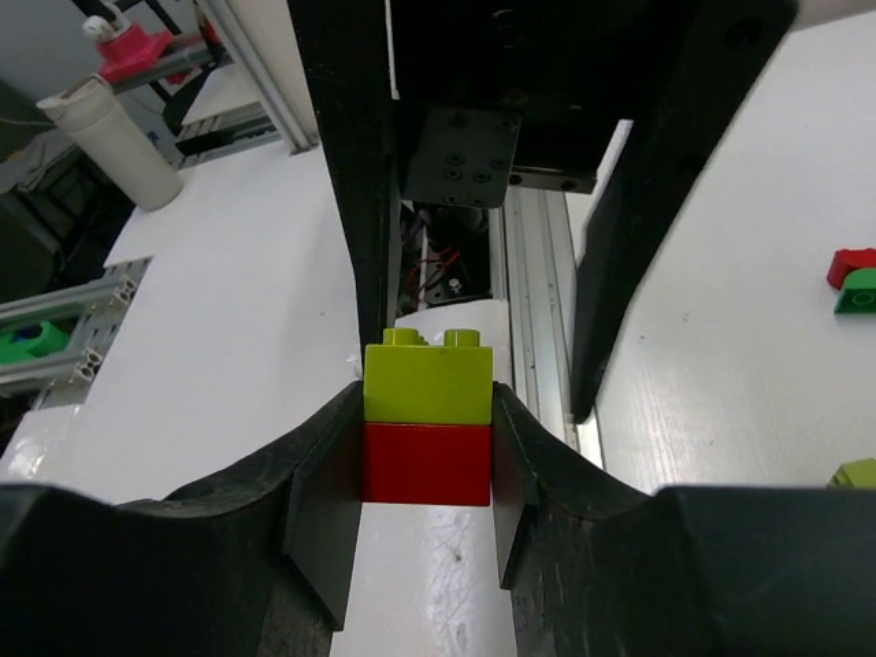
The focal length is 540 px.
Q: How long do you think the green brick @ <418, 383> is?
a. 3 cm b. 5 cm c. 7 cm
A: a
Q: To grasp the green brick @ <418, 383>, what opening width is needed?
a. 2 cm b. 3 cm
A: a
